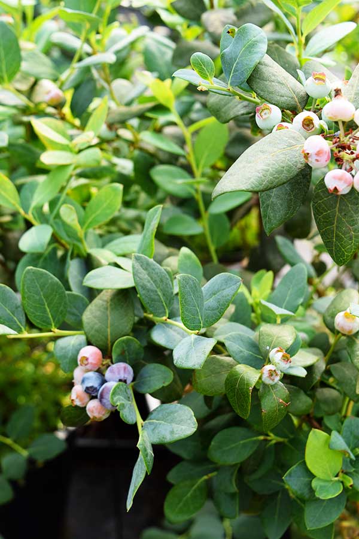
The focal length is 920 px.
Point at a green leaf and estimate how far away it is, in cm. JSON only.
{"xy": [265, 164], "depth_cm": 39.3}
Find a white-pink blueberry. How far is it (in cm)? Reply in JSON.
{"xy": [316, 151], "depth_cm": 38.8}
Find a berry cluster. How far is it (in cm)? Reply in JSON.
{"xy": [97, 382], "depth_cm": 45.4}
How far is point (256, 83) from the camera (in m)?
0.432
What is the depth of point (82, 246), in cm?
54.0
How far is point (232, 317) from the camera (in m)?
0.526
